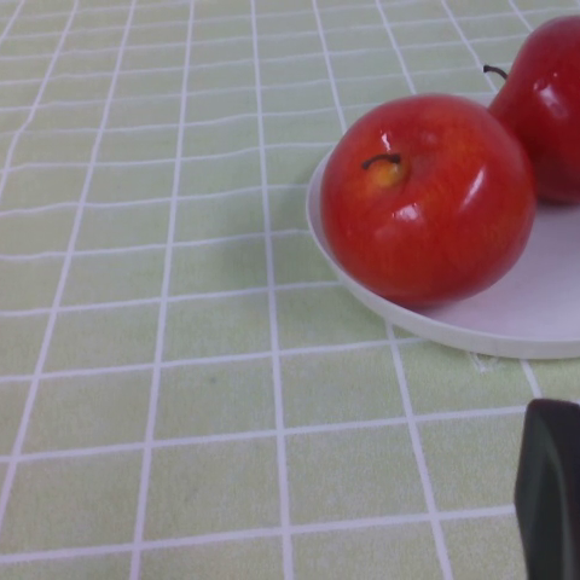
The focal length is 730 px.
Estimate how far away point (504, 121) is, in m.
0.330
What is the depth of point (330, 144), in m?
0.421
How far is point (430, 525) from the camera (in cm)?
23.9
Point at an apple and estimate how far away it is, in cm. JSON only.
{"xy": [428, 192], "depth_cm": 26.3}
